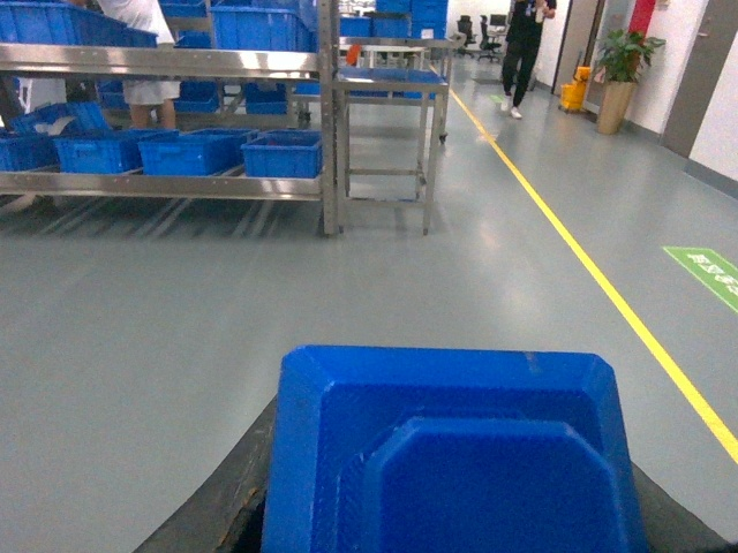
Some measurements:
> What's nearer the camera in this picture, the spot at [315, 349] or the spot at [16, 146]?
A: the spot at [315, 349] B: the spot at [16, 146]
A
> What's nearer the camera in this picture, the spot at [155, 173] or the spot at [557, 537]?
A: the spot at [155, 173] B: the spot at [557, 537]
B
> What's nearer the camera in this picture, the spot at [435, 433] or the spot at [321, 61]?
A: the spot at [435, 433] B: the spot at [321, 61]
A
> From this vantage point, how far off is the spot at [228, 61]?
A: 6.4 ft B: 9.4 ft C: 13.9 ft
A
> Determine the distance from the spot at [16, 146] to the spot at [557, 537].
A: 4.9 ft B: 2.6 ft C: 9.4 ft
C
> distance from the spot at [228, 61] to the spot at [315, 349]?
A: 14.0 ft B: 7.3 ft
B
